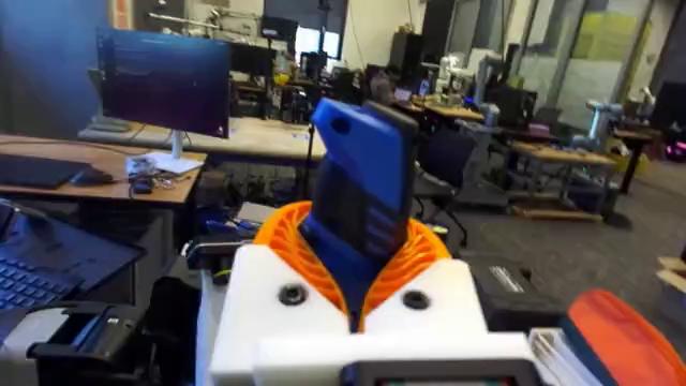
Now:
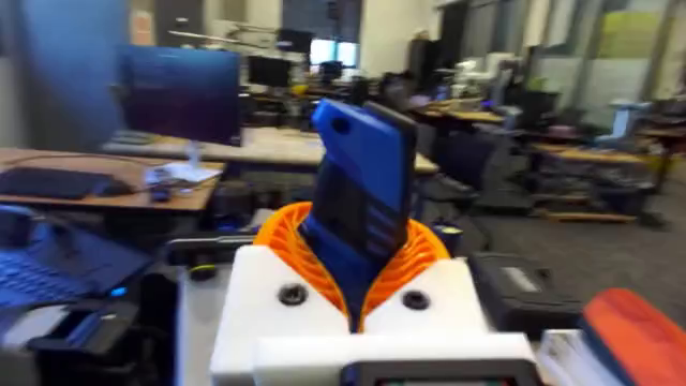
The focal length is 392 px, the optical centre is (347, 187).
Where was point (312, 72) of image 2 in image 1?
[296, 62]
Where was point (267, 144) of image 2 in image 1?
[250, 135]
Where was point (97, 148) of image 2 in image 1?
[73, 135]
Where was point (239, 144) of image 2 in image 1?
[225, 135]
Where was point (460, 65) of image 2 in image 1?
[444, 61]
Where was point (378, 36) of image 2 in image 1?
[363, 27]
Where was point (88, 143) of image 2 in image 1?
[64, 129]
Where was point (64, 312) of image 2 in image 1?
[66, 316]
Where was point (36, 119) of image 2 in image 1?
[4, 100]
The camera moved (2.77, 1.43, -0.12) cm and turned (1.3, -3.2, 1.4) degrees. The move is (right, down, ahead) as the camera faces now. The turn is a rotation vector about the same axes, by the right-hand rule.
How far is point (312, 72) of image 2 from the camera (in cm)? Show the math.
In image 1: (296, 62)
Lens distortion: small
With the camera's turn undone = (296, 62) rotated by (-1.3, 3.2, -1.4) degrees = (316, 73)
Disparity in x = 316 − 312 = 4 px, too small to triangulate
Depth by eye ≈ 475.0 cm
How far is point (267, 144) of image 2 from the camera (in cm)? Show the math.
In image 1: (250, 135)
Lens distortion: small
With the camera's turn undone = (250, 135) rotated by (-1.3, 3.2, -1.4) degrees = (272, 147)
Disparity in x = 272 − 267 = 5 px, too small to triangulate
Depth by eye ≈ 205.6 cm
